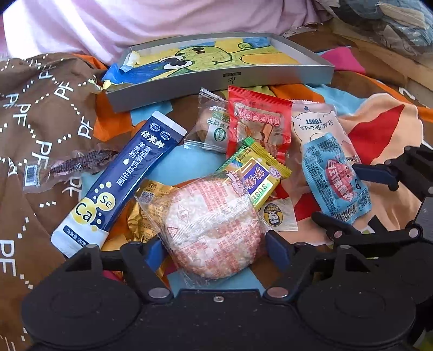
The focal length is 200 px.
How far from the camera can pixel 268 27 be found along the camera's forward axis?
41.0 centimetres

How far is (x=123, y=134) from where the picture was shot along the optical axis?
0.796 feet

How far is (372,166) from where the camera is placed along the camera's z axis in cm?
15.3

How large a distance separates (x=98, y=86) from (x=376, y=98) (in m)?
0.40

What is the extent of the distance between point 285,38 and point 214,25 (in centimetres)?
17.3

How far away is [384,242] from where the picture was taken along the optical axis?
3.73 inches

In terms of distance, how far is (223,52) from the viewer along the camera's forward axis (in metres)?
0.36

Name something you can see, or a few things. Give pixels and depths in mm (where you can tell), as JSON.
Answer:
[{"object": "brown cloth", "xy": [33, 113]}, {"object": "round rice cake", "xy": [213, 226], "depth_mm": 132}, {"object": "gold packet", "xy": [145, 212]}, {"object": "light blue packet", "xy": [336, 181], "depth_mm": 169}, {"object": "bright blanket", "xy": [379, 130], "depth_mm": 208}]

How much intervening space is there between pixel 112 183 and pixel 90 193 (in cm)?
2.2

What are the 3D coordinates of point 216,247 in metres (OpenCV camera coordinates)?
(-0.002, 0.040, 0.129)

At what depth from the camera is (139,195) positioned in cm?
18.3

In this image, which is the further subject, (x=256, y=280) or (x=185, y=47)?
(x=185, y=47)

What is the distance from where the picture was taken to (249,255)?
0.439ft

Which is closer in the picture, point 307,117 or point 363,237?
point 363,237

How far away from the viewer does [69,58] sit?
0.645ft

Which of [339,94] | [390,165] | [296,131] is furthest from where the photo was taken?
[339,94]

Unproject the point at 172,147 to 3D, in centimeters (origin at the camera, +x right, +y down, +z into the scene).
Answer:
(-4.9, -4.1, 20.8)

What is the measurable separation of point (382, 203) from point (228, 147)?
18.3cm
